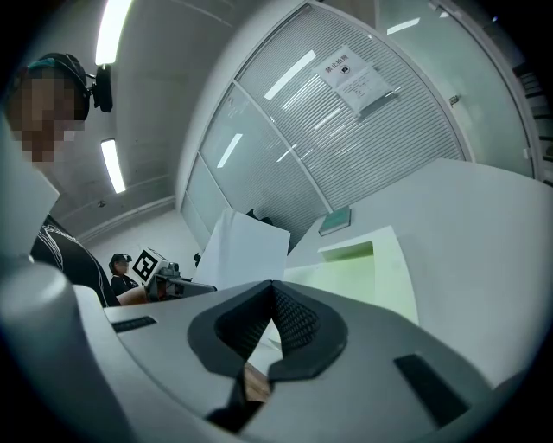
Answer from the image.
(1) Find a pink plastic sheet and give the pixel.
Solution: This image doesn't seem to have a pink plastic sheet in it.
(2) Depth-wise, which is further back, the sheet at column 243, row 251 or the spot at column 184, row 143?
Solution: the spot at column 184, row 143
